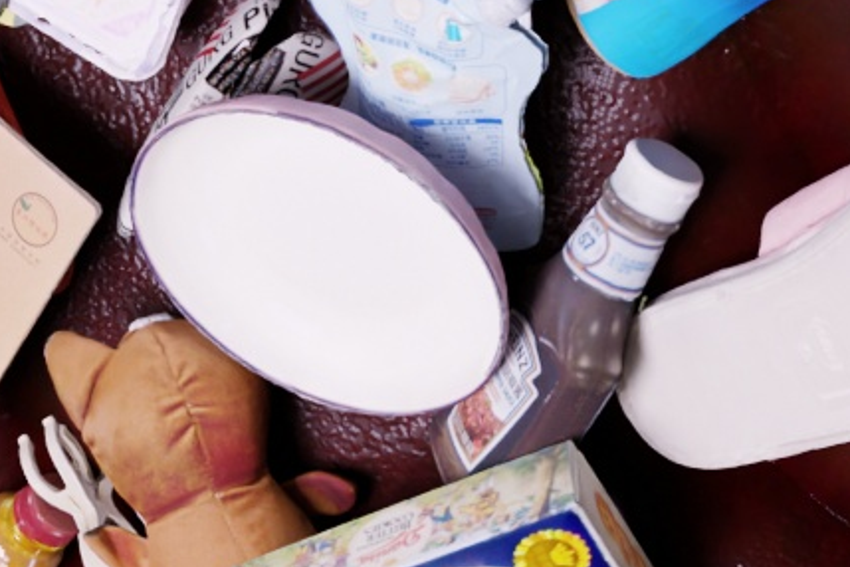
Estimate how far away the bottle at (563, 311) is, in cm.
83.1
